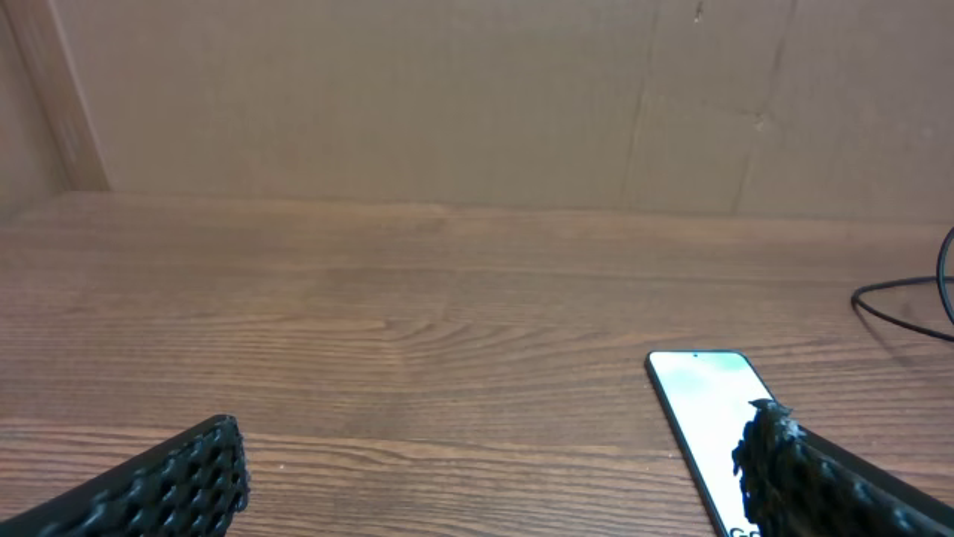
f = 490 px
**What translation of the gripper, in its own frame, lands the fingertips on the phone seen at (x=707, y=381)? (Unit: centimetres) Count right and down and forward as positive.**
[16.2, 14.8, 20.1]

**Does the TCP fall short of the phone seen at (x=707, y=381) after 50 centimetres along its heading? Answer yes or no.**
No

